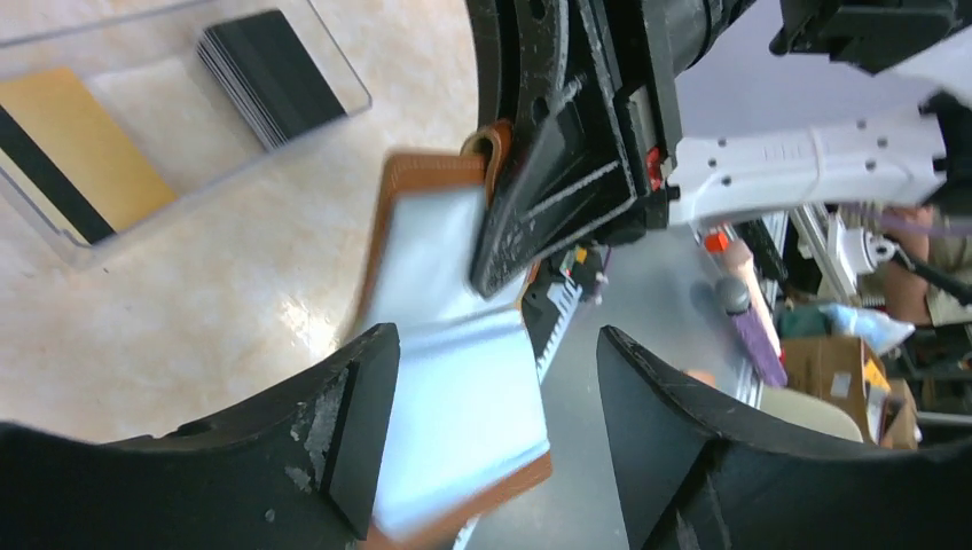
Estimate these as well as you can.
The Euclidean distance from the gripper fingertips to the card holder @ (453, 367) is 0.057 metres.
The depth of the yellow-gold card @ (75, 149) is 0.251 metres.
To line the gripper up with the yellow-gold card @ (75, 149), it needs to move 0.215 metres left.
